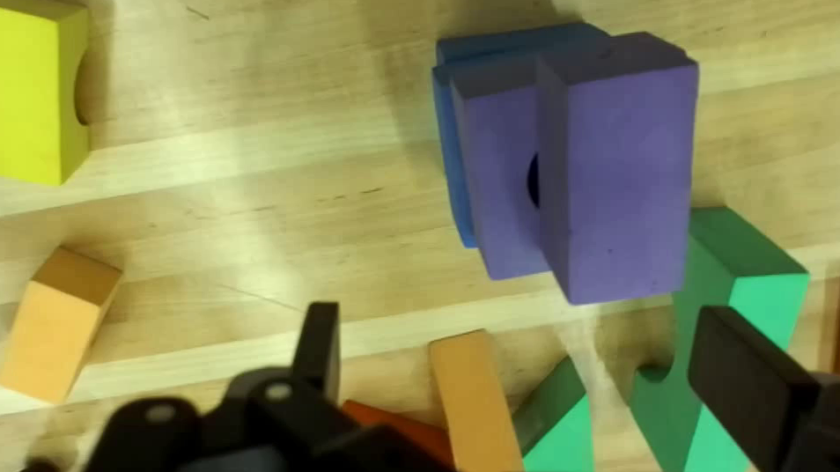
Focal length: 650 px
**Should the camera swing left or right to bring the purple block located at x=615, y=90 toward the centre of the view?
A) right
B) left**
A

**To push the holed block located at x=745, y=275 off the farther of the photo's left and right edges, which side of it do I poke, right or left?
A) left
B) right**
B

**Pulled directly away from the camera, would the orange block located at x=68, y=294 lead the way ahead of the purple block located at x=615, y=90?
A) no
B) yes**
B

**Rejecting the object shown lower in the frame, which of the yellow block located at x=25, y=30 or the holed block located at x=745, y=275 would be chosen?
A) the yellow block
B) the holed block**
A

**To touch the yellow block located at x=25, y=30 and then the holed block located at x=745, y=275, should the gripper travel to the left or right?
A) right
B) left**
A

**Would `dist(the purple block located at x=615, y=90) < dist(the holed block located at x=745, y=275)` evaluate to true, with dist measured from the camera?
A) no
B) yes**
B

